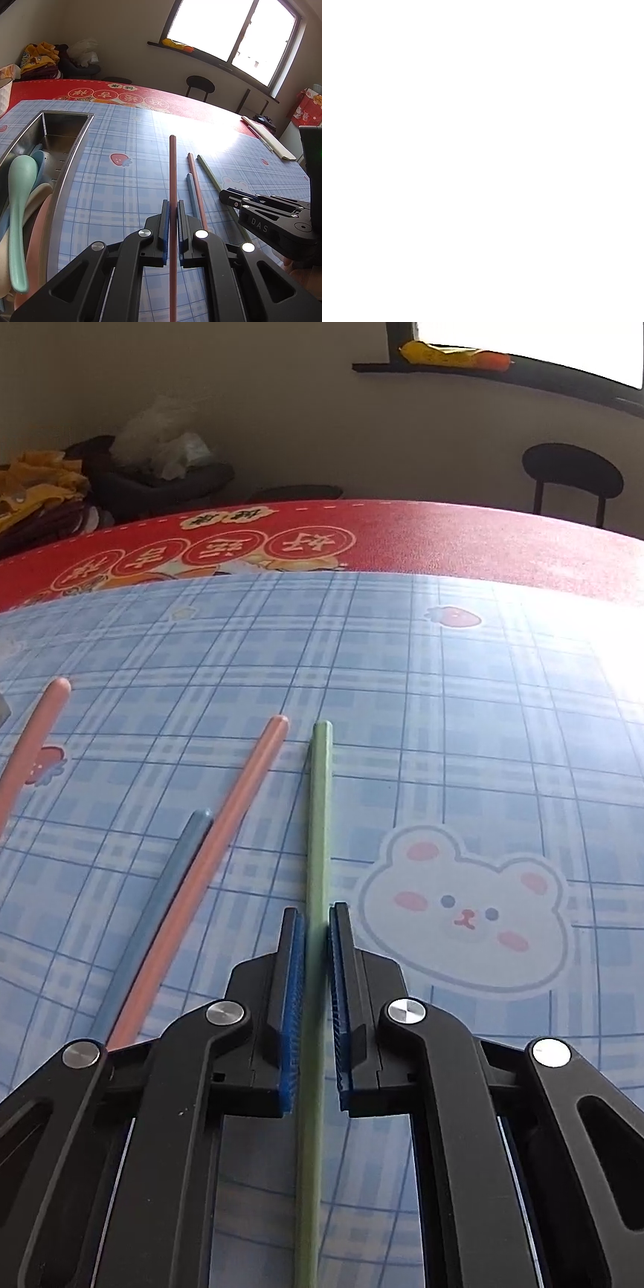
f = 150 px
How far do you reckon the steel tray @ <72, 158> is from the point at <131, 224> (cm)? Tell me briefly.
roughly 8.7 centimetres
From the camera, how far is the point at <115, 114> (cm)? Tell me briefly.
Close to 29.5 centimetres.
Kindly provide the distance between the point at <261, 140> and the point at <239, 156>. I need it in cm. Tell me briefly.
Just about 23.7 centimetres.
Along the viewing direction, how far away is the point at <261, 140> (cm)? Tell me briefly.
Its depth is about 45.0 centimetres.
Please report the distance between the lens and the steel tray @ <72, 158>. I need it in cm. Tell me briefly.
Around 12.9 centimetres.
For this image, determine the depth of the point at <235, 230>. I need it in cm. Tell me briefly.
16.2 centimetres or so.
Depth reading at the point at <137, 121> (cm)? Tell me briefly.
Roughly 29.6 centimetres from the viewpoint.
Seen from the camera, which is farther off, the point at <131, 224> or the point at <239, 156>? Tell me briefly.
The point at <239, 156> is further.
